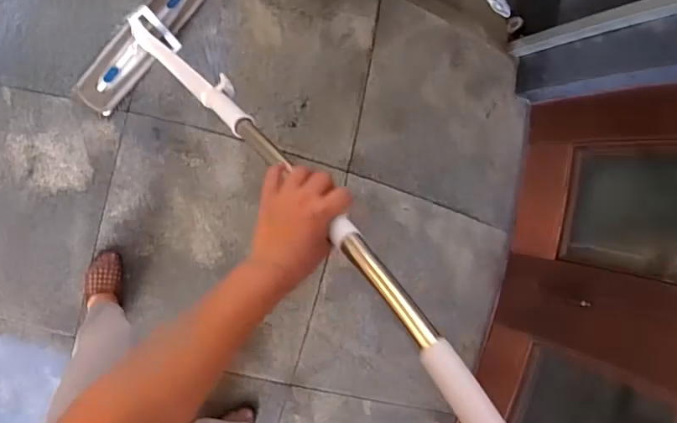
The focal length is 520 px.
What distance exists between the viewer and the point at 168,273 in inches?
48.37

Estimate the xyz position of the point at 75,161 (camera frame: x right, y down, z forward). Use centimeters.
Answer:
(-63.8, -13.7, 115.4)

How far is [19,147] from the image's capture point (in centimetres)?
109.9

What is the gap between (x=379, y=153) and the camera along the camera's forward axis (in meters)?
1.46

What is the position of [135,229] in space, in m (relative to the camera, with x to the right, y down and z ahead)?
(-0.501, 0.039, 1.209)

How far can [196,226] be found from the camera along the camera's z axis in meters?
1.27

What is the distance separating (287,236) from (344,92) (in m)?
1.00

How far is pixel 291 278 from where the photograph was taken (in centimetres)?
48.6

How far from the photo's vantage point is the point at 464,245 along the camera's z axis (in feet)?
5.13

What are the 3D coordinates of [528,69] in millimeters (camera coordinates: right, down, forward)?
(653, -470, 1588)

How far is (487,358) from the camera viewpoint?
157.3 cm

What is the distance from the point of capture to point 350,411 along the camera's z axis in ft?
4.73

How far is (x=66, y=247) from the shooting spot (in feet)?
3.73
